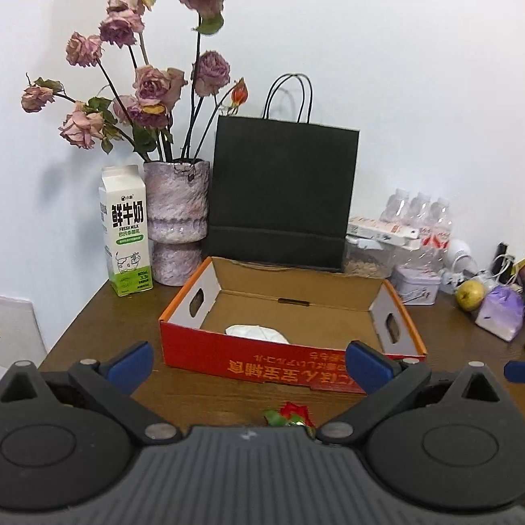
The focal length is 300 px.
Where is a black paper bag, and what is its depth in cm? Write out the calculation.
Location: (281, 183)
Edges: (211, 183), (350, 201)
Span in pixels = sqrt((350 - 211)^2 + (201 - 183)^2) = 140 px
True span ≈ 25.2 cm
Depth = focal length * true span / span in pixels = 300 * 25.2 / 140 = 54.0 cm
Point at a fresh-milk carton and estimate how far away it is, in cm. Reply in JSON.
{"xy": [122, 192], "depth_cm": 46.8}
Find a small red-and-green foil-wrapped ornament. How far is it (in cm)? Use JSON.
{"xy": [292, 414], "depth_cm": 26.7}
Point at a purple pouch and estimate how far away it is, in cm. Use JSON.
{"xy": [501, 312], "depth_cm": 45.2}
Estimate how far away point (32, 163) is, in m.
0.584
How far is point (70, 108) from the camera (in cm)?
54.0
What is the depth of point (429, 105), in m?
0.537
